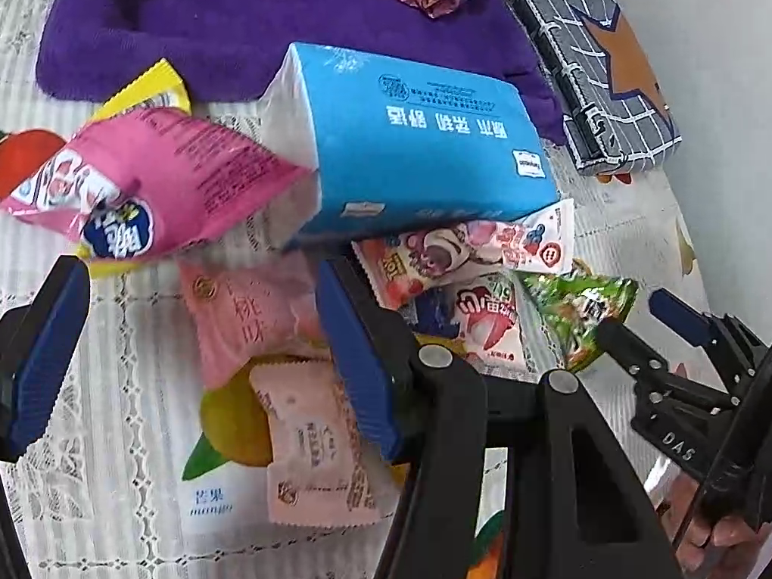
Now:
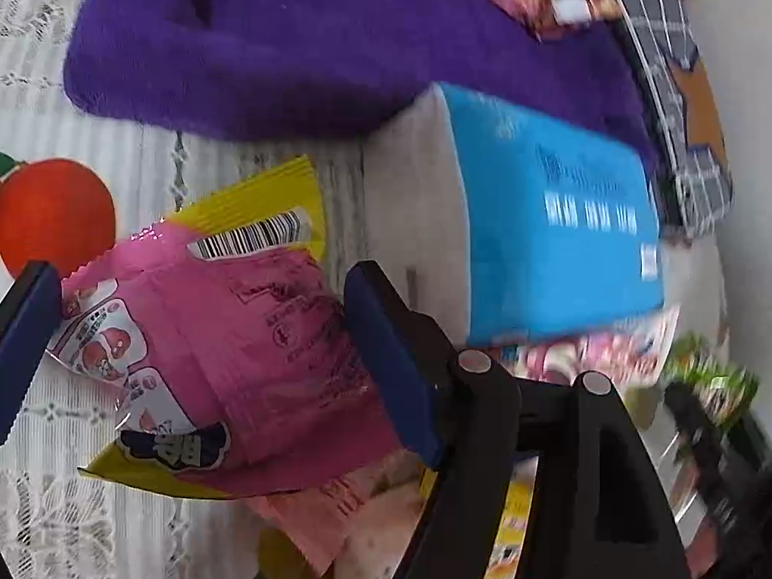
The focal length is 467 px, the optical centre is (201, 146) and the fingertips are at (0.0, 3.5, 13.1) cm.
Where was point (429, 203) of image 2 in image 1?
[292, 122]
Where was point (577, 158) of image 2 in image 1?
[427, 83]
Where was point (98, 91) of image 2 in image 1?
[59, 83]
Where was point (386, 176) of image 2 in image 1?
[271, 118]
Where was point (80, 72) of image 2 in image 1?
[46, 71]
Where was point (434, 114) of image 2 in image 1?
[291, 62]
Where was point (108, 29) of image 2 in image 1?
[62, 40]
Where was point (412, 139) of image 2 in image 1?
[282, 84]
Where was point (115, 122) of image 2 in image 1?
[73, 102]
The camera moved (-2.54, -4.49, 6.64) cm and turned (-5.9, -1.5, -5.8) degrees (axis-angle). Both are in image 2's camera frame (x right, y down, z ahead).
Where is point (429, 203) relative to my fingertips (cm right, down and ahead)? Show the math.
In image 1: (292, 122)
Lens distortion: too large to triangulate
Depth ≈ 13.7 cm
Right of the camera ≈ 7.4 cm
Down from the camera ≈ 1.8 cm
From the fingertips = (right, down, depth) - fingertips = (7.4, 1.8, 13.7) - (0.0, 3.5, 13.1) = (7.4, -1.7, 0.6) cm
If I closed now, would that point be between the fingertips? no
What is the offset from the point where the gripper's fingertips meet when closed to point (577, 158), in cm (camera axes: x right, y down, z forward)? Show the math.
In image 1: (427, 83)
Lens distortion: too large to triangulate
Depth ≈ 13.7 cm
Right of the camera ≈ 14.5 cm
Down from the camera ≈ 0.5 cm
From the fingertips = (right, down, depth) - fingertips = (14.5, 0.5, 13.7) - (0.0, 3.5, 13.1) = (14.5, -3.0, 0.6) cm
If I closed now, would that point be between the fingertips? no
